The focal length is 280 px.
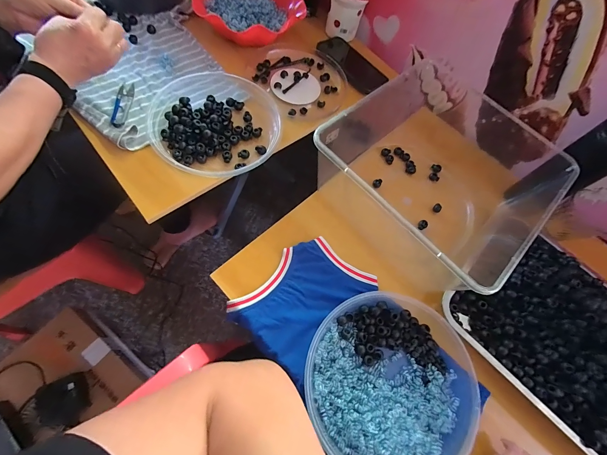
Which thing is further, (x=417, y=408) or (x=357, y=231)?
(x=357, y=231)

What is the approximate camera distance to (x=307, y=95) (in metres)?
0.567

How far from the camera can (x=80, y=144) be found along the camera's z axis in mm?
483

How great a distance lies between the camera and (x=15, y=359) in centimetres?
67.2

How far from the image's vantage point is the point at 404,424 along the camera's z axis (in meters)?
0.364

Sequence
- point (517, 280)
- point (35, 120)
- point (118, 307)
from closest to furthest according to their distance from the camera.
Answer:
point (35, 120) → point (517, 280) → point (118, 307)

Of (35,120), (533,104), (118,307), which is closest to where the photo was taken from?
(35,120)

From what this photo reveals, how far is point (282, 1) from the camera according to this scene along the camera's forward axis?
67.9 centimetres

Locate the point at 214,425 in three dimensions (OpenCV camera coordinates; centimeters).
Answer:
(-5.1, 11.3, 16.0)

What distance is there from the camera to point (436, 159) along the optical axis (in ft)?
1.921

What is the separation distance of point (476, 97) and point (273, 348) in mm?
647

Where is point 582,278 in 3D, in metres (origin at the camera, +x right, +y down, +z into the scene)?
(0.458, 0.084, 0.463)

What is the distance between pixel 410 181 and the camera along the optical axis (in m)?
0.567

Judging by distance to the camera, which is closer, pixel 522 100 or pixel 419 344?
pixel 419 344

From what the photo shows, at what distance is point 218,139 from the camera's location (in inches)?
18.65

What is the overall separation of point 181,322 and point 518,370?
0.843m

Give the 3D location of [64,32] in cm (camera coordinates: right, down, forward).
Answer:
(-32.8, -26.7, 38.6)

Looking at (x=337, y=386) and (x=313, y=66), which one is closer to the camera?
(x=337, y=386)

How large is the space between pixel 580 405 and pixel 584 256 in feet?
1.344

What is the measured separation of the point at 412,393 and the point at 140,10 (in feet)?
2.893

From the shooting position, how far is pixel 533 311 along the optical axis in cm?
41.2

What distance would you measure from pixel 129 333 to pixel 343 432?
2.524 feet

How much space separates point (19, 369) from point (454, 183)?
1071 mm
